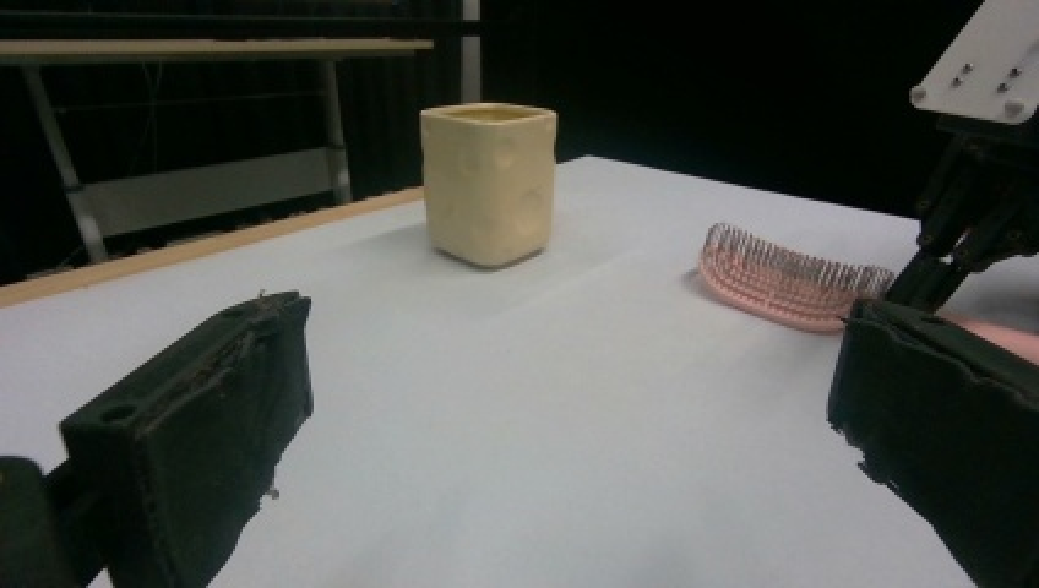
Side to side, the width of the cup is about 9.7 cm.
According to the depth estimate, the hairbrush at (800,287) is 35.8 cm from the camera.
